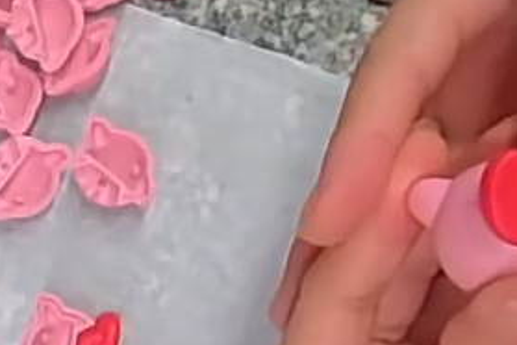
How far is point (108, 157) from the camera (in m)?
0.38
